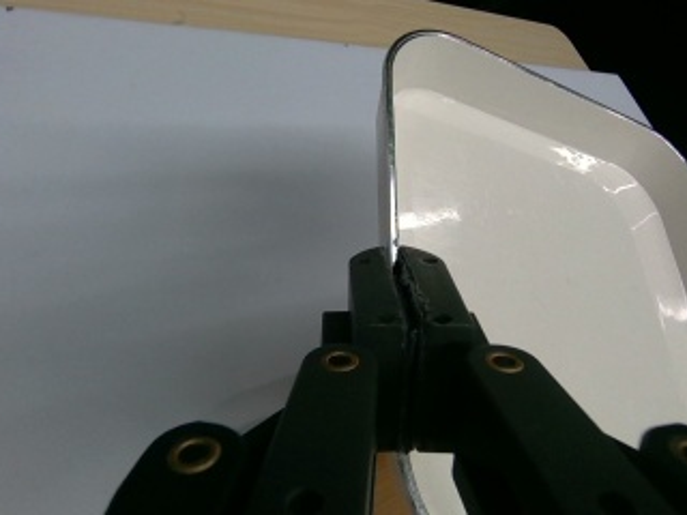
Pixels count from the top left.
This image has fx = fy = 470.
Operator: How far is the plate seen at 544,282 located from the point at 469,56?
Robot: 3.9 inches
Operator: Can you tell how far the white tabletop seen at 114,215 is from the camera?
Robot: 8.2 inches
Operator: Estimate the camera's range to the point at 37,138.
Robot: 8.1 inches
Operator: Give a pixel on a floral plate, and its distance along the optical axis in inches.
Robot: not in view
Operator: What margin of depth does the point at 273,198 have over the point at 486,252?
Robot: 2.5 inches
